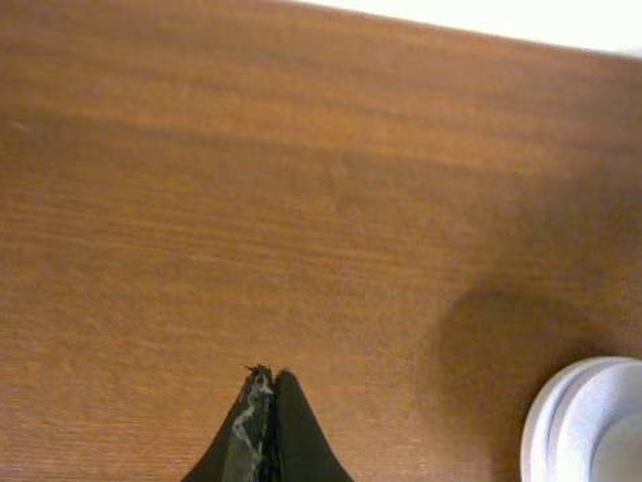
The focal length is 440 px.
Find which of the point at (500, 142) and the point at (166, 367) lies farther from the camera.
the point at (500, 142)
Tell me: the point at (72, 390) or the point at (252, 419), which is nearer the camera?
the point at (252, 419)
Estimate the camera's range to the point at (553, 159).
around 41.5 cm
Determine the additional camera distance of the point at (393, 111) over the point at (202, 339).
around 10.9 cm
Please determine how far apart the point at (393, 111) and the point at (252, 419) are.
around 36.3 cm
